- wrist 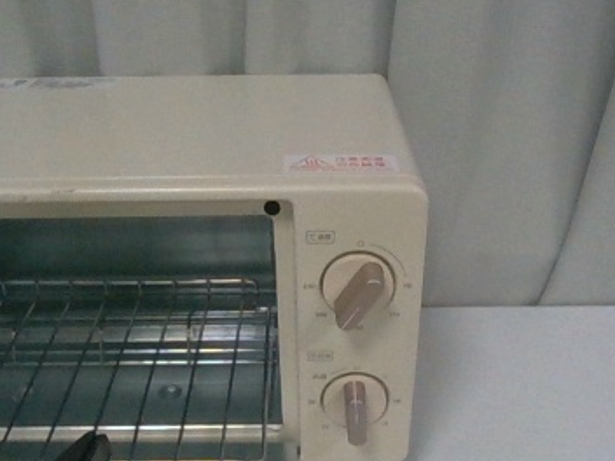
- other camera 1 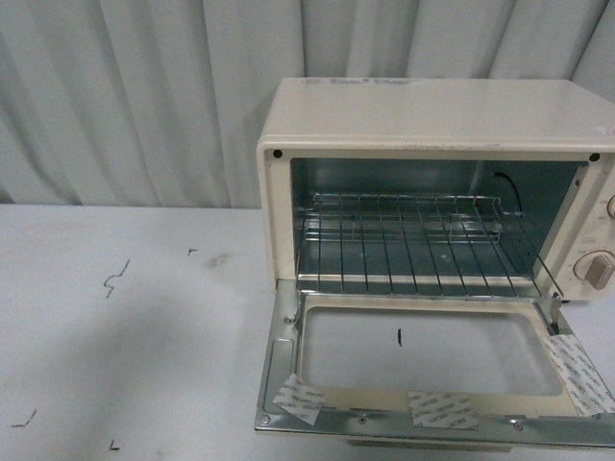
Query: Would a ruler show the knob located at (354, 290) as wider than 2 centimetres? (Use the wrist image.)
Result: yes
